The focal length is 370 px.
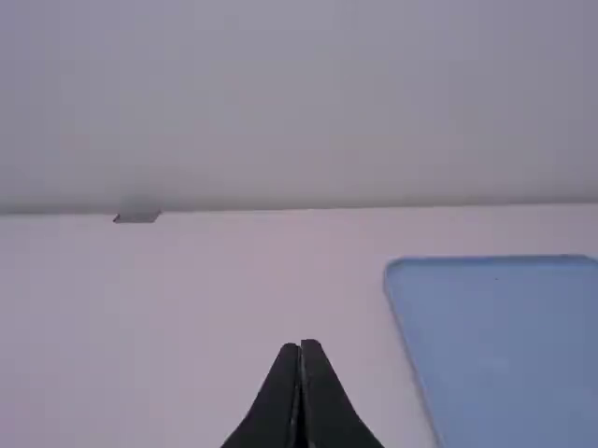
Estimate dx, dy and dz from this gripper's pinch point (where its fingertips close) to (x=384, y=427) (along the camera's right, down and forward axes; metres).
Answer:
(0.064, 0.117, 0.183)

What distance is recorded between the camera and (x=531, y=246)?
1.597 ft

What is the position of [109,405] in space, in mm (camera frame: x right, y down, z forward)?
(-153, 143, 292)

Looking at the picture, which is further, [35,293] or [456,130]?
[456,130]

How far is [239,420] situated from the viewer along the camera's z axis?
0.928 feet

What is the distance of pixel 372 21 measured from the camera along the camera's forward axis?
48.1 cm

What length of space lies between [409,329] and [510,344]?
0.306ft

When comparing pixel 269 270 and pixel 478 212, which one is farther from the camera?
pixel 478 212

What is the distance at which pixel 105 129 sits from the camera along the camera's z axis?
538 millimetres

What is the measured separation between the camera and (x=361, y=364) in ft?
1.072

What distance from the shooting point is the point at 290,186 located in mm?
595

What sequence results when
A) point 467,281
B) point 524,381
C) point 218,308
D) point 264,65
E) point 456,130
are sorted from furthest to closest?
point 456,130
point 264,65
point 467,281
point 218,308
point 524,381

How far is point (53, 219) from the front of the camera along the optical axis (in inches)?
21.63

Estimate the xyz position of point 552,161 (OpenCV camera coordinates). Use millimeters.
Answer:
(411, -108, 591)

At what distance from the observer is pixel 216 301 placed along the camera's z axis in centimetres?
39.7

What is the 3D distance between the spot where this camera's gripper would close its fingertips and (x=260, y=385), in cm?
23.8

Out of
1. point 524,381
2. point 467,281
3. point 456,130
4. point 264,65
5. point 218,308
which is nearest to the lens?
point 524,381

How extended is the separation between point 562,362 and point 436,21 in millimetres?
431

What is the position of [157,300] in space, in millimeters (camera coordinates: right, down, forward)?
(-156, 78, 399)

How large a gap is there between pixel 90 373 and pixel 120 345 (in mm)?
34

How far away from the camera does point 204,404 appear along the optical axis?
293 mm

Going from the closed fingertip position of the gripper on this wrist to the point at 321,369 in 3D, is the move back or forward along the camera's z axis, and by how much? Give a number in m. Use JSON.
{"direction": "back", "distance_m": 0.019}

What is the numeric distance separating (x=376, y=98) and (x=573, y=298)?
0.353 metres

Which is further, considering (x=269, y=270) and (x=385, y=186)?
(x=385, y=186)

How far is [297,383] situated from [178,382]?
278 millimetres

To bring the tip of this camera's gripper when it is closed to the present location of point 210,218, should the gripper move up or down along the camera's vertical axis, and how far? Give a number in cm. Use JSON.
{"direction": "up", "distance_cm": 4.9}

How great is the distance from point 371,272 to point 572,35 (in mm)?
433
